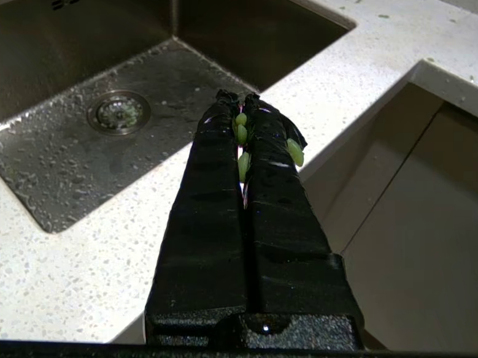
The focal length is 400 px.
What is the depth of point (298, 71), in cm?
49.2
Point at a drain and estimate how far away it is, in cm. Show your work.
Pixel: (119, 111)
Opposite edges: (87, 112), (150, 112)
Span in the image = 150 - 87 = 63 px
Actual span ~ 11.3 cm
Depth = focal length * actual span / span in the image = 400 * 11.3 / 63 = 71.7 cm
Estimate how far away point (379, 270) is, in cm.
82.9
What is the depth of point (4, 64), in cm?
63.6
